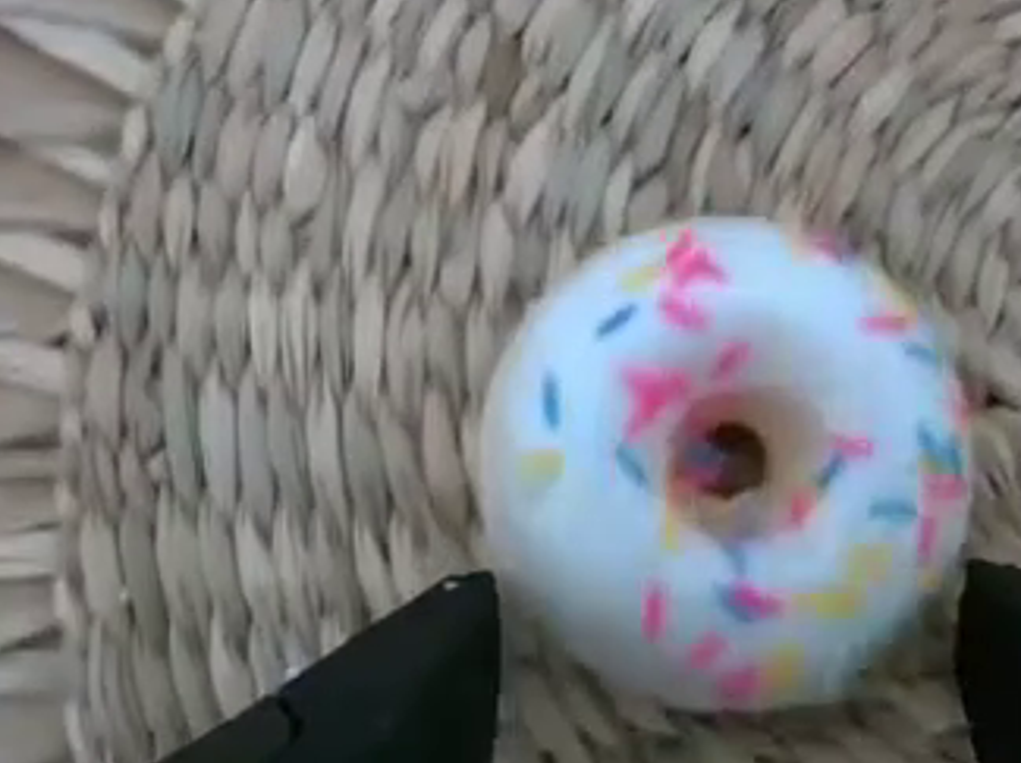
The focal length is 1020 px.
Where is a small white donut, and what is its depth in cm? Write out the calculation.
Location: (724, 500)
Edges: (554, 290), (896, 632)
Apparent size = sqrt((896 - 554)**2 + (632 - 290)**2) = 484 px
Actual size ~ 4.5 cm
Depth = focal length * actual size / apparent size = 1020 * 4.5 / 484 = 9.5 cm
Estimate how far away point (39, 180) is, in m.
0.119
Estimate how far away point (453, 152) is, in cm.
11.9
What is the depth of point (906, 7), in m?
0.123
